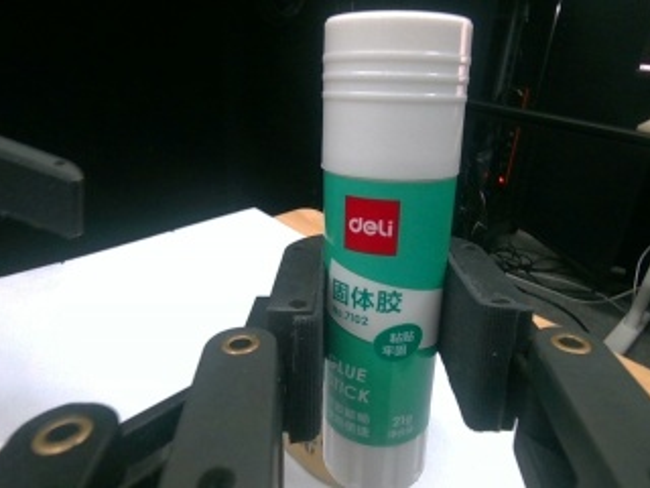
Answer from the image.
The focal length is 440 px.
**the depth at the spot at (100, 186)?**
1102 mm

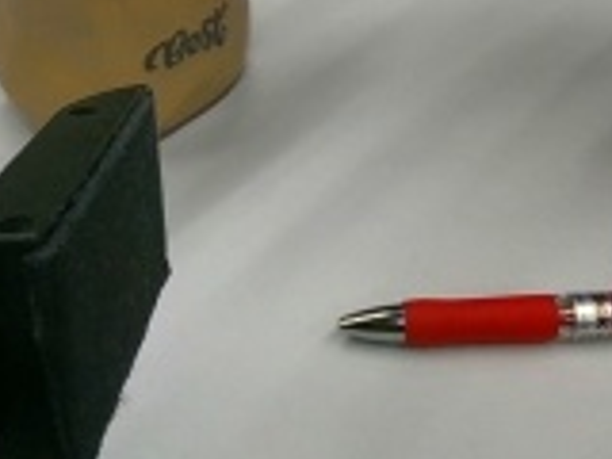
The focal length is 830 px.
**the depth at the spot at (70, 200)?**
83 mm

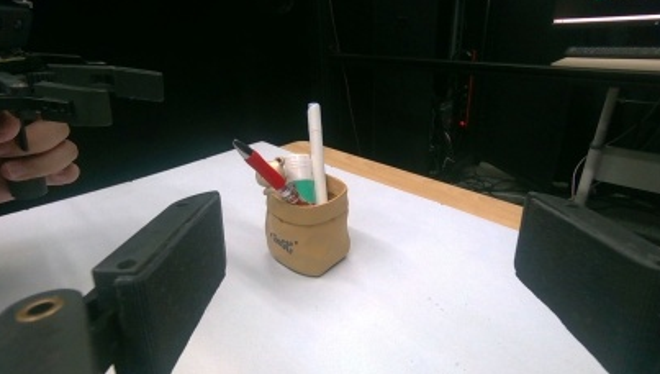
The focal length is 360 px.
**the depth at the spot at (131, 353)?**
62 mm

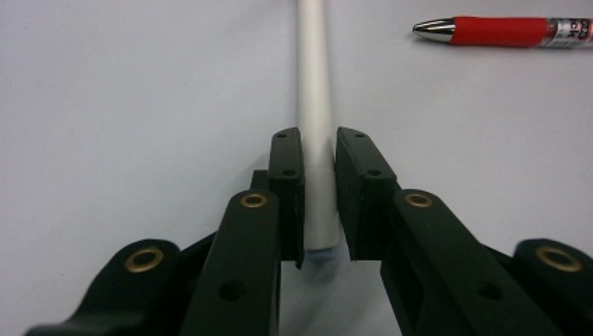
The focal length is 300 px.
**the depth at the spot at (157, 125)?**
122 mm

